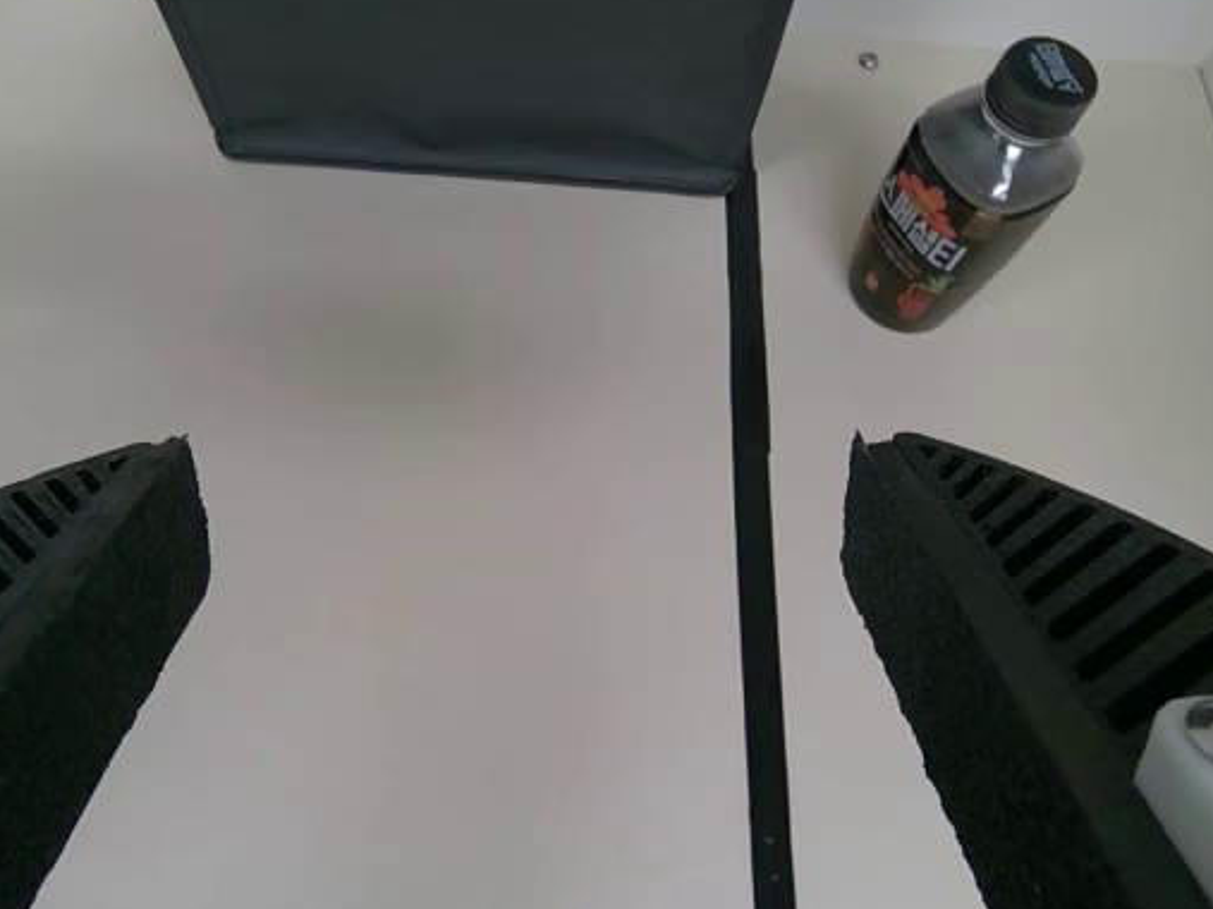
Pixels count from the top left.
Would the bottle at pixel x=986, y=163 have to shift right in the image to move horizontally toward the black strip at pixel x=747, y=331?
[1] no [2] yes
1
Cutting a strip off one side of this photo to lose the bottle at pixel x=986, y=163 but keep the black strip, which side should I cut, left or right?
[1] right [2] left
1
